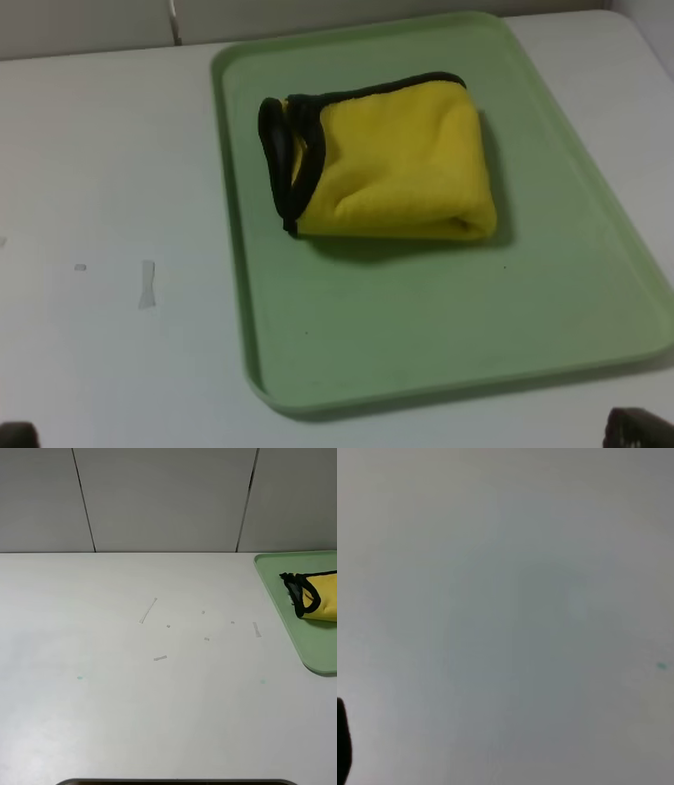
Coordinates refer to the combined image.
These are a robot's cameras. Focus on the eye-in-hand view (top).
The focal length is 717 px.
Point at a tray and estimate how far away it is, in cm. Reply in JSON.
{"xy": [416, 317], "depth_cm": 46.0}
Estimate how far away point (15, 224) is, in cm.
52.2
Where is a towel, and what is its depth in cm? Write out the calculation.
Pixel: (391, 159)
Endpoints: (271, 184), (483, 151)
Apparent size = √((483 − 271)² + (184 − 151)²) = 215 px
Actual size ≈ 14.8 cm
Depth = focal length × actual size / apparent size = 717 × 14.8 / 215 = 49.4 cm
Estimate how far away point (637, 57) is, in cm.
63.0
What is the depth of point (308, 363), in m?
0.44
